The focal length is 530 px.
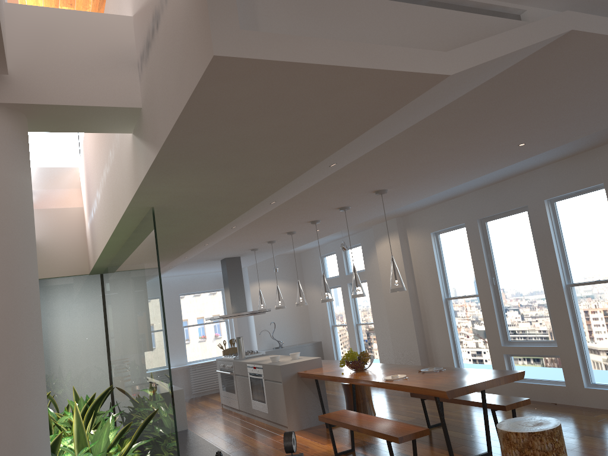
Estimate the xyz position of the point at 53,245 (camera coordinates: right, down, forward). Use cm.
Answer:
(-293, 21, 617)

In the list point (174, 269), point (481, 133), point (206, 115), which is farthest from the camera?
point (174, 269)

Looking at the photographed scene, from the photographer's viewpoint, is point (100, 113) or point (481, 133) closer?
point (100, 113)

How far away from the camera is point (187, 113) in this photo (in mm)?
1882

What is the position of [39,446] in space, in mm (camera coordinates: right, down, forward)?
(-1079, 893, 2148)

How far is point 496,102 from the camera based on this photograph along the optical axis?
3.04m

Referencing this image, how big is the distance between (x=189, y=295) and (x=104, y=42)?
9.31 metres

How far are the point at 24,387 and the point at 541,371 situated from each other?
594 centimetres

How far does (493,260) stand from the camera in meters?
6.93

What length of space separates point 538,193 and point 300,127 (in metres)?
4.81

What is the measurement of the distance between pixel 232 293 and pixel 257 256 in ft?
3.10

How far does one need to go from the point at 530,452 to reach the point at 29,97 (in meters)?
3.89

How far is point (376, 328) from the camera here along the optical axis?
9376mm

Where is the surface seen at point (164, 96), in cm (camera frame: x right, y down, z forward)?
(-55, -52, 208)

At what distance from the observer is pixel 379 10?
6.48 ft

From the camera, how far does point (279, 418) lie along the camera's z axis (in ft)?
22.4

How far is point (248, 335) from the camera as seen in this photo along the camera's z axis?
11.5 meters

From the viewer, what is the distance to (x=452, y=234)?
301 inches

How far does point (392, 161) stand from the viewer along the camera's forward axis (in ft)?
13.3

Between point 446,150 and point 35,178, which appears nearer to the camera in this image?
point 446,150

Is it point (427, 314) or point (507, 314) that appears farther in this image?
point (427, 314)

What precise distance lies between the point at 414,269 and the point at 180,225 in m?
5.10

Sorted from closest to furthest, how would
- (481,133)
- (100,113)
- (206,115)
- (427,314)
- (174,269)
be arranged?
(206,115) < (100,113) < (481,133) < (427,314) < (174,269)
